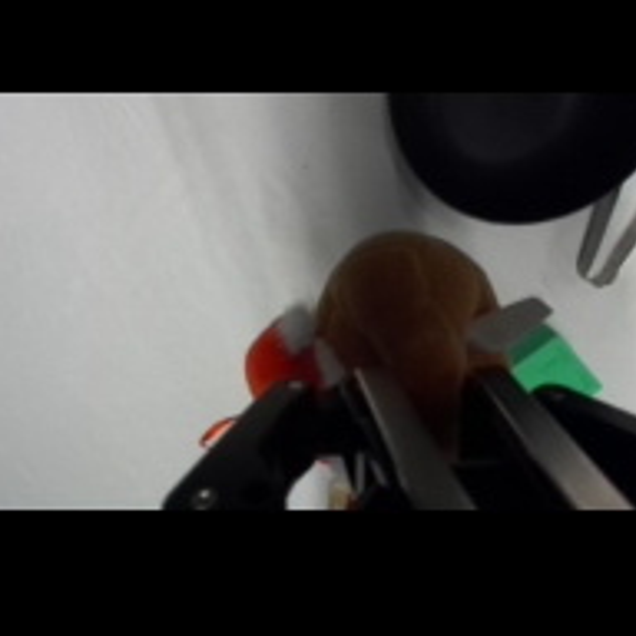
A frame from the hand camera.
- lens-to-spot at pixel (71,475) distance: 0.44 m
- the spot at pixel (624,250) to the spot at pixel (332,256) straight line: 0.23 m
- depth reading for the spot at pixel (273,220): 0.34 m
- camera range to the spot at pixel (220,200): 0.34 m
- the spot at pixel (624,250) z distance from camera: 0.30 m
